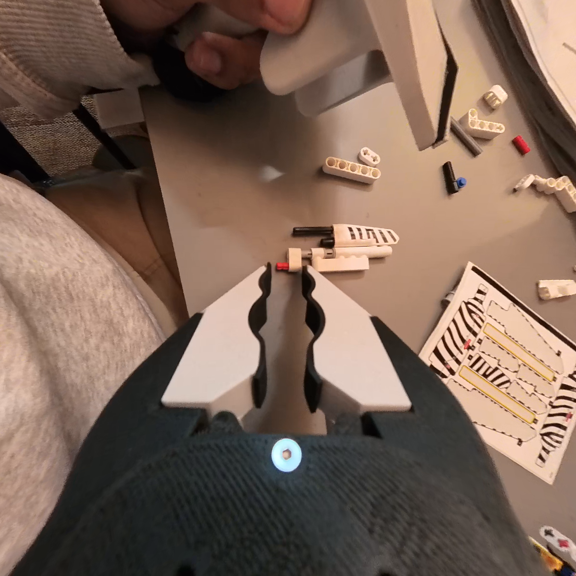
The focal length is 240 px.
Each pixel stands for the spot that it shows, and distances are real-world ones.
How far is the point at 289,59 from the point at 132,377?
0.129 metres

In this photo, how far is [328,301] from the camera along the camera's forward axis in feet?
0.330

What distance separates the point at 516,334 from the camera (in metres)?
0.181

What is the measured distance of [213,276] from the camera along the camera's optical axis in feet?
0.496

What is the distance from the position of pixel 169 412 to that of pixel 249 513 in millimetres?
31

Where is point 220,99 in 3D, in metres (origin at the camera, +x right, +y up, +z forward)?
(-0.044, 0.124, 0.159)

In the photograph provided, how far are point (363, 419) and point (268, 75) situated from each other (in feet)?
0.441

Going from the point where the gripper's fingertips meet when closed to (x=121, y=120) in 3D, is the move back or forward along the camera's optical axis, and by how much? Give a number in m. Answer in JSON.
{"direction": "forward", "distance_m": 0.403}

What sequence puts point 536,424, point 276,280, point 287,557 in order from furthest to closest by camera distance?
point 536,424, point 276,280, point 287,557

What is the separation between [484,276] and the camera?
7.03 inches

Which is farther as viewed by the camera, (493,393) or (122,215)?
(122,215)

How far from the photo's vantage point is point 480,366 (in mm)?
176

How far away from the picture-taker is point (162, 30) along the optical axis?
12.3 cm

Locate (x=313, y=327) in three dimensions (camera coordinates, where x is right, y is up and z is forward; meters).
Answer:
(0.011, -0.018, 0.109)

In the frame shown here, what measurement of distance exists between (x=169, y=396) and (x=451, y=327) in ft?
0.596

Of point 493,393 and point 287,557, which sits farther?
point 493,393

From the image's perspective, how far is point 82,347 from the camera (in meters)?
0.147

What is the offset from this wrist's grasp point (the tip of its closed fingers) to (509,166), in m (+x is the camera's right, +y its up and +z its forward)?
(0.178, 0.084, 0.041)

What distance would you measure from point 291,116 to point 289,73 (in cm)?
7.4

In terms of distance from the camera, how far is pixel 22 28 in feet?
0.374

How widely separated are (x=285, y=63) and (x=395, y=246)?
125 millimetres

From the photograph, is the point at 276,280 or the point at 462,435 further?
the point at 276,280

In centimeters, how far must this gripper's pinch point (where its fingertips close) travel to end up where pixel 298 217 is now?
3.6

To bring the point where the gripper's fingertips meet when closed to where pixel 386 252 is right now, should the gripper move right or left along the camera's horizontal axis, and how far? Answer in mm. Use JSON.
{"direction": "right", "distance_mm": 67}

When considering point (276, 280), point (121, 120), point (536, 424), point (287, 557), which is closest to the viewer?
point (287, 557)

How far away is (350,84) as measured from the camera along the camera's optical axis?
4.35 inches

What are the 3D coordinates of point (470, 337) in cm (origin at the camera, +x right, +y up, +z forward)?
(13.1, -3.6, 17.4)
